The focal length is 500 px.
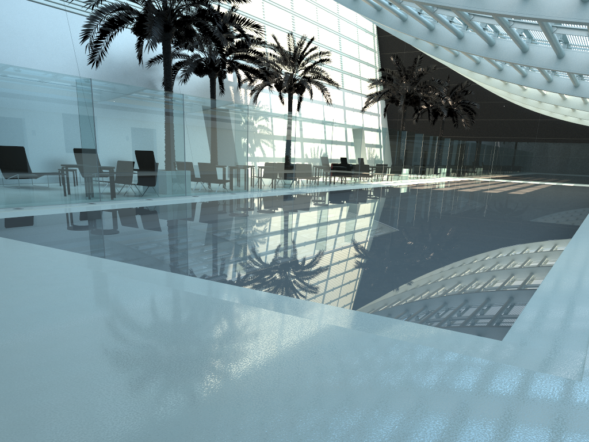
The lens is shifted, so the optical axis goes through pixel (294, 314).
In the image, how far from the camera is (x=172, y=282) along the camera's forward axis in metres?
5.01

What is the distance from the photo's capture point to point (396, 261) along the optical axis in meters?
6.56

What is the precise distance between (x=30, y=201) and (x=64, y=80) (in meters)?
2.63

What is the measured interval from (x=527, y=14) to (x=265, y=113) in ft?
30.1

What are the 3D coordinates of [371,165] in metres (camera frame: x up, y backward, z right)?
(7.16, -24.11, 3.69)

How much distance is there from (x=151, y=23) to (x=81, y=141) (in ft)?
12.3

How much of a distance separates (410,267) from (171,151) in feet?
30.5

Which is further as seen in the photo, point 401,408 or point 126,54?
point 126,54

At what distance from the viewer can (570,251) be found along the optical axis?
7782 mm

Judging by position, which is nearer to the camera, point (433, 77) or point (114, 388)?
point (114, 388)

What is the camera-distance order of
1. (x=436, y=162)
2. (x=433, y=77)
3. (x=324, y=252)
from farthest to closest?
(x=433, y=77) → (x=436, y=162) → (x=324, y=252)

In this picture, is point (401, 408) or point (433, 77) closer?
point (401, 408)

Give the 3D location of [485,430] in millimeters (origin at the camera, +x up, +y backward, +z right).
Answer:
(-564, -2442, 931)

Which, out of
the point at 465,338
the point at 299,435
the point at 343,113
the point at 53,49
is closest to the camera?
the point at 299,435

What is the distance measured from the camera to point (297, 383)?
287cm

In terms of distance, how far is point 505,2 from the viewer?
8955 mm

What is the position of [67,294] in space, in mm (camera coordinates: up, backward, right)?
(175, -4390, -1992)

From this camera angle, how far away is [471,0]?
30.3 feet

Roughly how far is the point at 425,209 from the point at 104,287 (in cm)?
1071

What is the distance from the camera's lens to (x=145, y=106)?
1232cm

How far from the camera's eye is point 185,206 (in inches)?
467

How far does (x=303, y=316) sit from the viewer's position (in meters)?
4.12

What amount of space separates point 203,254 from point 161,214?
13.8ft
